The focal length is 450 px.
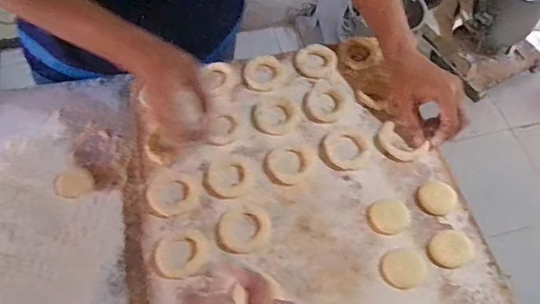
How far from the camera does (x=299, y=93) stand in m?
0.69

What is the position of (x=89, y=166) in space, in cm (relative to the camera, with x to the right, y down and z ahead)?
(-26.3, 2.1, 65.6)

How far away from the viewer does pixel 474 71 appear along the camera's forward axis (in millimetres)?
1933

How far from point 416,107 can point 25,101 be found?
1.984 ft

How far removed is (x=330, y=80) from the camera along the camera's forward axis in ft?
2.32

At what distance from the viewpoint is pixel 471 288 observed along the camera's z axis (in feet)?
1.76

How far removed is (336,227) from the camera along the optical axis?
0.58 metres

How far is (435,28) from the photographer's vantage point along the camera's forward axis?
1.95 meters

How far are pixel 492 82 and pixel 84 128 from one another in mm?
1837

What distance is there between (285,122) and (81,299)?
35.8 cm

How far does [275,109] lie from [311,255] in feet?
0.74

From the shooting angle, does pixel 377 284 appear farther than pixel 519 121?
No

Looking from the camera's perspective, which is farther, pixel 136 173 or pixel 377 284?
pixel 136 173

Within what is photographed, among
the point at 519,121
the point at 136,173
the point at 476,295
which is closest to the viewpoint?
the point at 476,295

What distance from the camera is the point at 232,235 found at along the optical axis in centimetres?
56.7

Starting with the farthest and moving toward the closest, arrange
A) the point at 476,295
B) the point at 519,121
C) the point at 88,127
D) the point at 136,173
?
1. the point at 519,121
2. the point at 88,127
3. the point at 136,173
4. the point at 476,295

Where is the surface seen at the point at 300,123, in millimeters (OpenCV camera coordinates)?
(45, -42, 663)

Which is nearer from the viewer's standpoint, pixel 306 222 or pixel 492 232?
pixel 306 222

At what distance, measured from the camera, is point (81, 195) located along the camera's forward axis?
628 mm

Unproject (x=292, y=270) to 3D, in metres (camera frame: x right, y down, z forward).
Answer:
(0.028, 0.146, 0.550)

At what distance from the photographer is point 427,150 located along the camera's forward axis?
25.19 inches

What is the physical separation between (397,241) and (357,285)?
0.08 meters

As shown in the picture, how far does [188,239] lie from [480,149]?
5.421 feet
